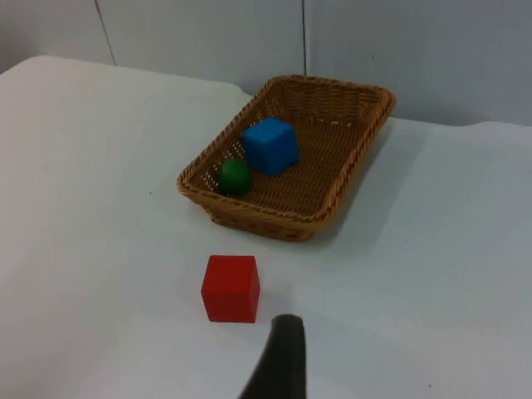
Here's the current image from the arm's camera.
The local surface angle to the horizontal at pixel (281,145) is 87°.
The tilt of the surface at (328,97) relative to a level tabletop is 82°.
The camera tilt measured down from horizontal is 40°.
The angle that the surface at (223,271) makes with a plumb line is 87°.
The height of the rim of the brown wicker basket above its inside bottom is 55 millimetres.
